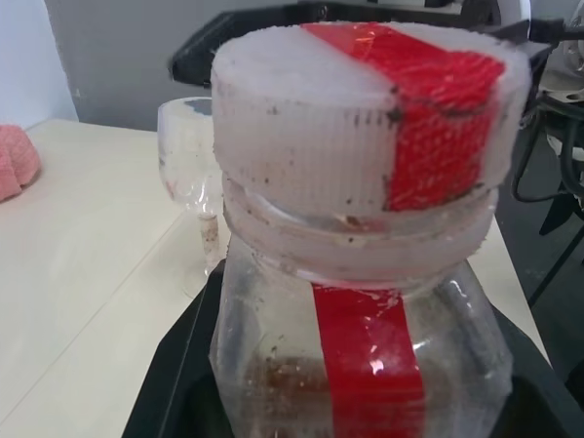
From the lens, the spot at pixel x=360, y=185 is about 6.1 centimeters away.
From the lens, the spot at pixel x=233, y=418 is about 6.1 centimeters away.
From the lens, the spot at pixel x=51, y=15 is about 74.1 centimeters away.
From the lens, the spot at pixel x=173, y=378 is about 6.1 centimeters away.
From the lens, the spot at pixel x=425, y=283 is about 6.4 centimeters away.
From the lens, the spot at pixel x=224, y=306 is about 6.8 centimeters away.
